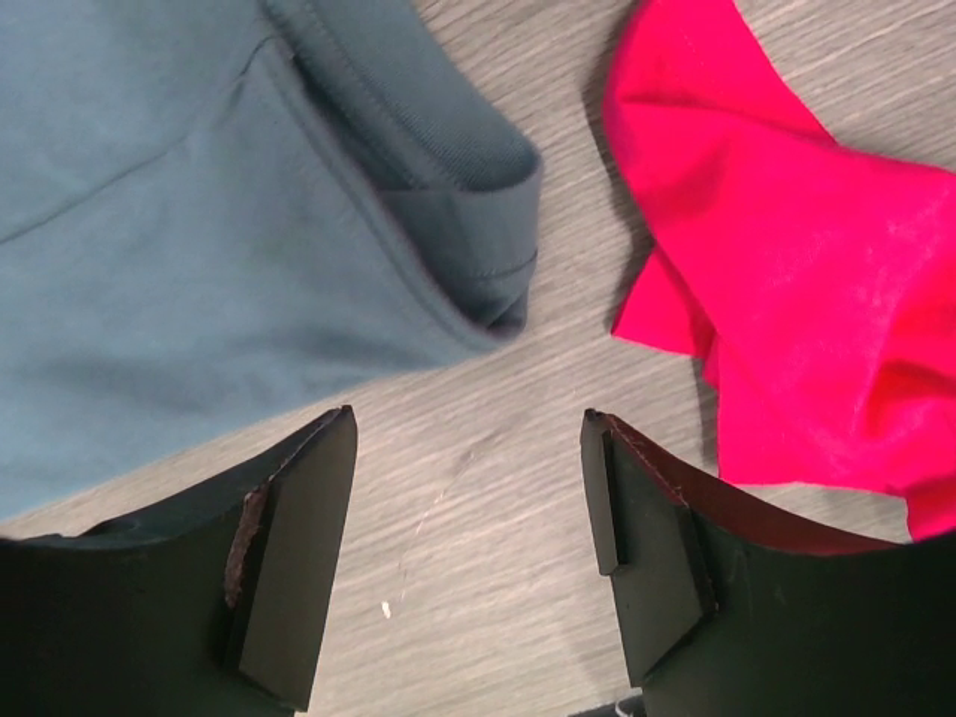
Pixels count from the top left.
If the end effector travels 10 centimetres straight along where it's pointed, does it stop short of the slate blue-grey t-shirt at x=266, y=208?
A. Yes
B. No
-> B.
What lateral offset do the fingertips have to make up to be aligned with the slate blue-grey t-shirt?
A. left: 6.0 centimetres
B. right: 6.0 centimetres
-> A.
